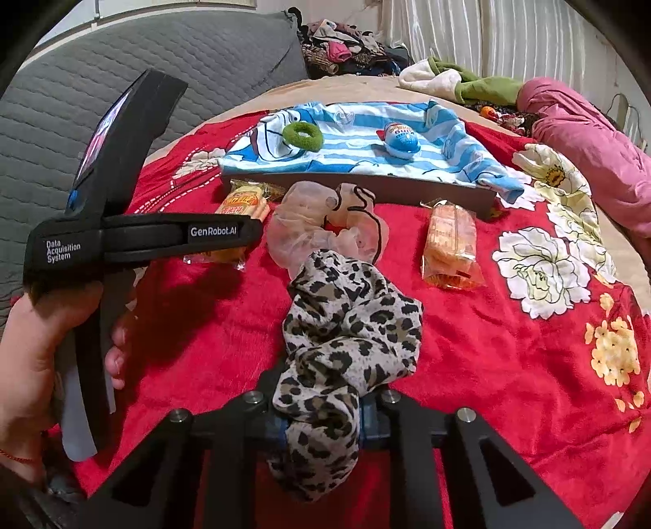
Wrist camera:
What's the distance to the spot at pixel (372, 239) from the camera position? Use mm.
161
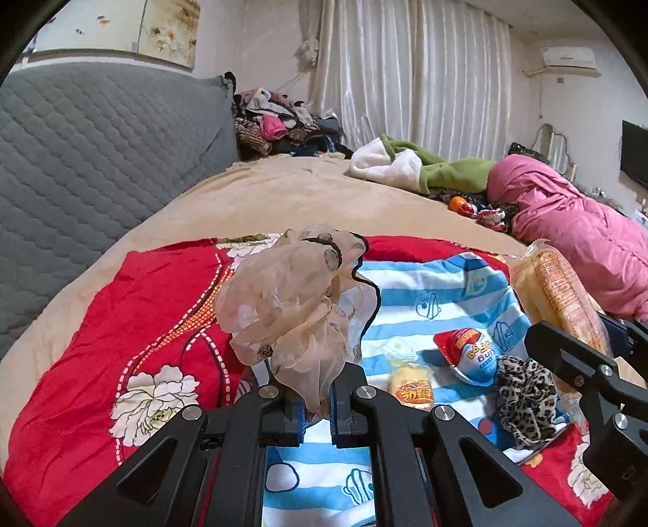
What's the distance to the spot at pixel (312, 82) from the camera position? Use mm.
1887
